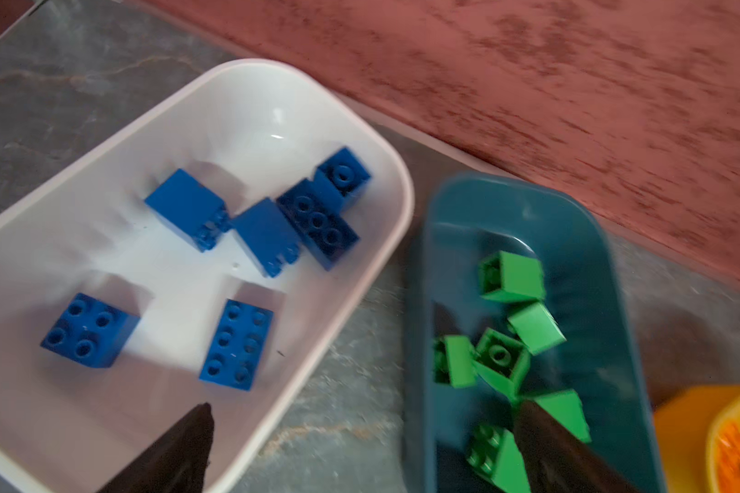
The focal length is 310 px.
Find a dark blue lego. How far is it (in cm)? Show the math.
Pixel: (268, 236)
Edges: (249, 208), (286, 263)
Span in pixels = sqrt((286 - 249)**2 + (263 - 208)**2) = 66 px
True span ~ 4.4 cm
Depth = focal length * true span / span in pixels = 310 * 4.4 / 66 = 20.7 cm
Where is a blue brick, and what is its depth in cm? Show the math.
Pixel: (244, 325)
Edges: (212, 338), (261, 353)
Span in pixels = sqrt((261 - 212)**2 + (353 - 338)**2) = 51 px
True span ~ 3.1 cm
Depth = focal length * true span / span in pixels = 310 * 3.1 / 51 = 18.8 cm
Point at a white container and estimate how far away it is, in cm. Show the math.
Pixel: (55, 420)
Edges: (45, 183), (296, 393)
Span in pixels = sqrt((296 - 45)**2 + (393 - 183)**2) = 327 px
True span ~ 16.4 cm
Depth = focal length * true span / span in pixels = 310 * 16.4 / 327 = 15.5 cm
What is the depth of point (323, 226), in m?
0.234
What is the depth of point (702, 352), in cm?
32.5
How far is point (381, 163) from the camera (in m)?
0.228
